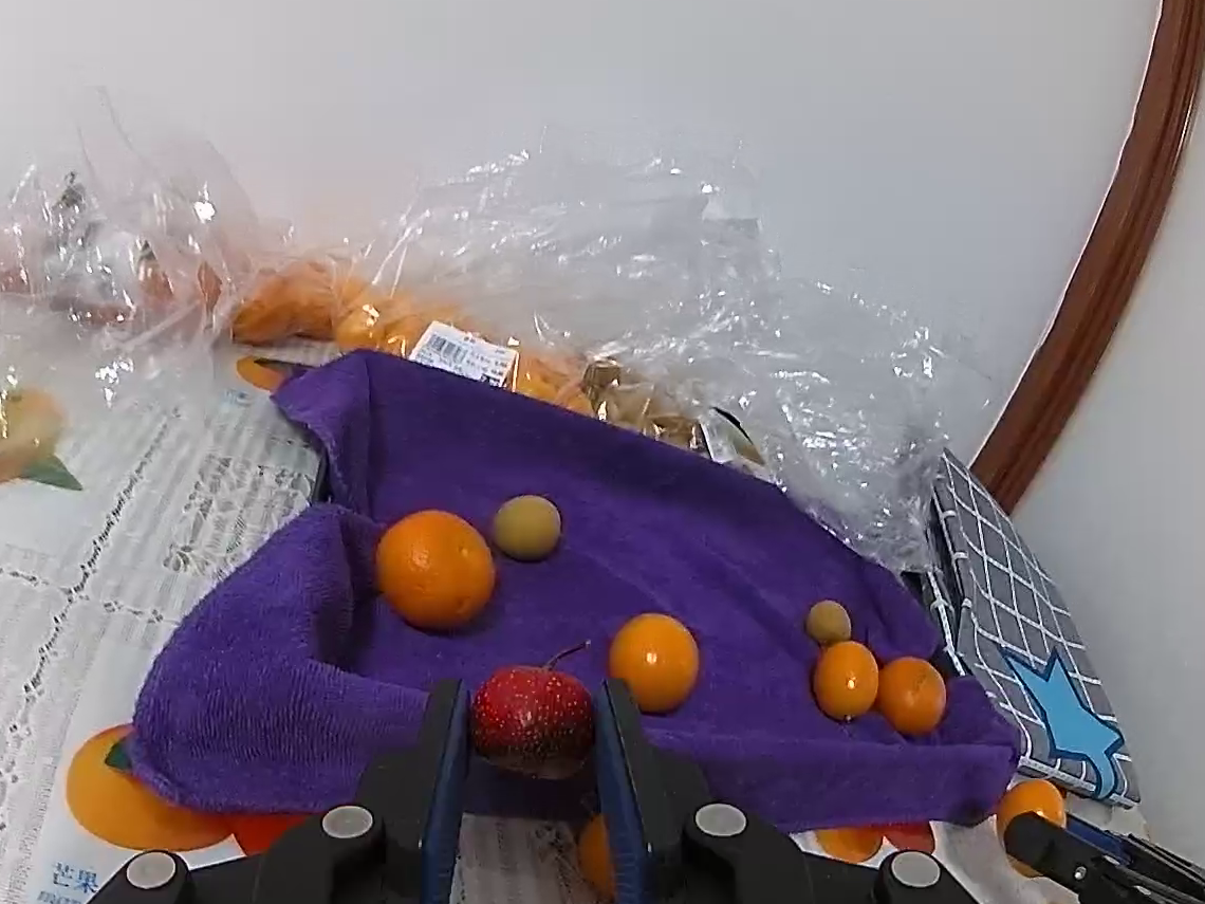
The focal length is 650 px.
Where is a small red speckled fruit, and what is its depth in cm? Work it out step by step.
Pixel: (531, 716)
Endpoints: (532, 666), (532, 775)
Span in pixels = 775 - 666 = 109 px
Actual span ≈ 2.0 cm
Depth = focal length × actual span / span in pixels = 650 × 2.0 / 109 = 11.9 cm
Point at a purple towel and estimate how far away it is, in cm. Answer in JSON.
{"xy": [290, 674], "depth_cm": 14.1}
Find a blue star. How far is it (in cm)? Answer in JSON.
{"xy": [1066, 706], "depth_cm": 35.7}
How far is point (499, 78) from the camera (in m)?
0.375
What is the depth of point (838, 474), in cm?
41.1
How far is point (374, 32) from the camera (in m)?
0.338
